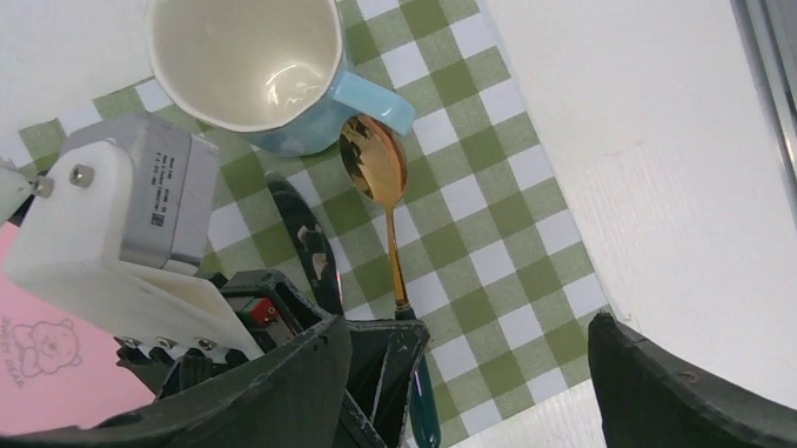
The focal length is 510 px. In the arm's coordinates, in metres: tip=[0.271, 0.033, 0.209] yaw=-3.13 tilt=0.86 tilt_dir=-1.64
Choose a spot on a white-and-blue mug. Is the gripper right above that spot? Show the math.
White-and-blue mug: at (247, 48)
Where the gripper would land: (447, 284)
Error right in the image: about -0.115 m
Error up in the image: about 0.139 m
Image right, in the arm's axes = (cos(yaw), sin(yaw)) = (cos(-3.13), sin(-3.13)) = (-1.000, -0.012)
Image up, in the arm's axes = (-sin(yaw), cos(yaw)) = (0.012, -1.000)
Move = error right * image right + error up * image up = -0.115 * (-1.000, -0.012) + 0.139 * (0.012, -1.000) = (0.117, -0.138) m
New position = tip + move = (0.271, 0.033) + (0.117, -0.138) = (0.388, -0.105) m
Length of the move = sqrt(0.117^2 + (-0.138)^2) = 0.181 m
Lined up (within 0.02 m)? 0.181 >= 0.02, so no
